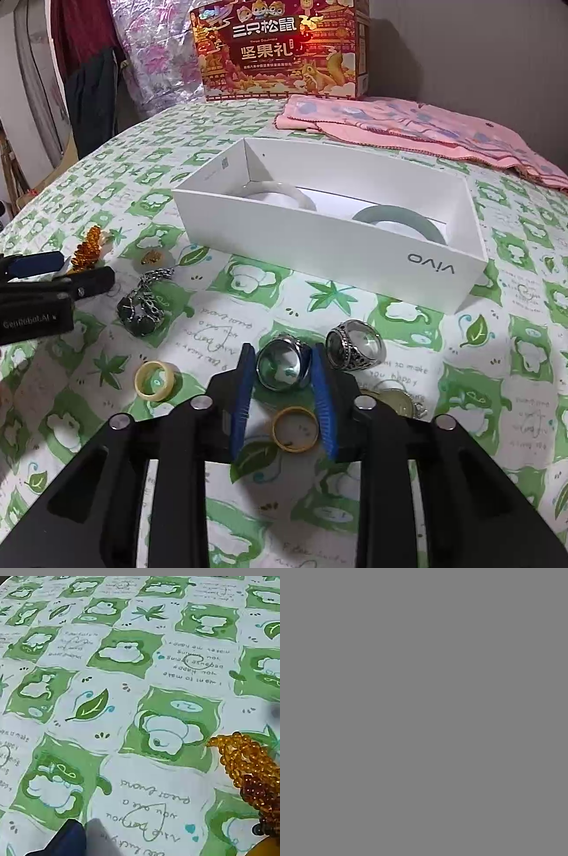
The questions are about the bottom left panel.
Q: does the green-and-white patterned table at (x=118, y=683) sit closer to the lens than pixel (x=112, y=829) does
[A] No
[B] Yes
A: [A]
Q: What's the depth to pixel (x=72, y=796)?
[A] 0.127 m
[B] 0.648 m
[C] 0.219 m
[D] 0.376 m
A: [A]
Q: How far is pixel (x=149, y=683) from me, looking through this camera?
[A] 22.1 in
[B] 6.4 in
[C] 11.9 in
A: [B]
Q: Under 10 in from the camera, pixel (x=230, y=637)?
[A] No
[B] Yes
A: [B]
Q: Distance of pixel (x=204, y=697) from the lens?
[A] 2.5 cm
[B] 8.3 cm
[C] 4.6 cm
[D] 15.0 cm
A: [D]
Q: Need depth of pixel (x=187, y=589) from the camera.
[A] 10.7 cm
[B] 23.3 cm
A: [B]
